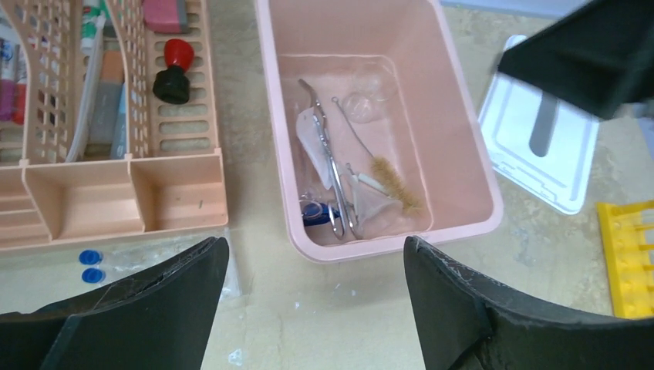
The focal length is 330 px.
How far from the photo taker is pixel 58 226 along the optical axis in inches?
12.73

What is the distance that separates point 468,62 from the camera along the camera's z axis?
569 millimetres

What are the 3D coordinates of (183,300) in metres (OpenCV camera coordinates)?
(-0.047, 0.035, 0.104)

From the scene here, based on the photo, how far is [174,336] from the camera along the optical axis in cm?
9.8

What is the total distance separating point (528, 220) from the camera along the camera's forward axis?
0.508m

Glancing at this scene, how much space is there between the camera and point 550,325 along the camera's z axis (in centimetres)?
5.1

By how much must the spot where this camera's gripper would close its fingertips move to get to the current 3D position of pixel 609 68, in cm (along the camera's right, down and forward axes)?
(14.8, -8.5, 1.7)

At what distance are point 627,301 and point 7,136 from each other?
84.5 cm

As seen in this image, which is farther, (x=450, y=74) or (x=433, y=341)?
(x=450, y=74)

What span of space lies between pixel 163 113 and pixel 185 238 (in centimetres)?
16.1

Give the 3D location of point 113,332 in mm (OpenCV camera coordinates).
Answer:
(-47, 31, 71)

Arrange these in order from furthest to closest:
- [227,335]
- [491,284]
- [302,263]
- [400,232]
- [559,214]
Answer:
[559,214]
[400,232]
[302,263]
[227,335]
[491,284]

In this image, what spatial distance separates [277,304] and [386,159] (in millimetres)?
241

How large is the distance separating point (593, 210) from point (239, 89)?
23.48 inches

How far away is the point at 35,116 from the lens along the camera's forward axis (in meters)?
0.303

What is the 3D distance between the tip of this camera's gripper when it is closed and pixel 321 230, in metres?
0.269

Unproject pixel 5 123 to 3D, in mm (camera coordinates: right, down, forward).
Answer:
(-360, -71, 362)

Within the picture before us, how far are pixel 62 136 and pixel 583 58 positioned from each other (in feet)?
1.527

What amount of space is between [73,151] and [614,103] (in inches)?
16.02

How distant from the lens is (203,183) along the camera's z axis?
399 millimetres

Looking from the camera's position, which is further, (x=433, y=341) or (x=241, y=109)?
(x=241, y=109)

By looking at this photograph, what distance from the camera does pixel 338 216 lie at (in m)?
0.420

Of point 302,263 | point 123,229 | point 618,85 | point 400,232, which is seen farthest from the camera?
point 400,232

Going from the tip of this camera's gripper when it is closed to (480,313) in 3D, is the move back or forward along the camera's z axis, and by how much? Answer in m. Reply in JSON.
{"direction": "back", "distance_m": 0.075}

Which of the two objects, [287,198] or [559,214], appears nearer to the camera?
[287,198]

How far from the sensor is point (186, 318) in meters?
0.106

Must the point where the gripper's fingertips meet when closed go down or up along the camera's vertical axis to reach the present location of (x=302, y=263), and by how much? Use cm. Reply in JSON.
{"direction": "down", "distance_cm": 6.7}
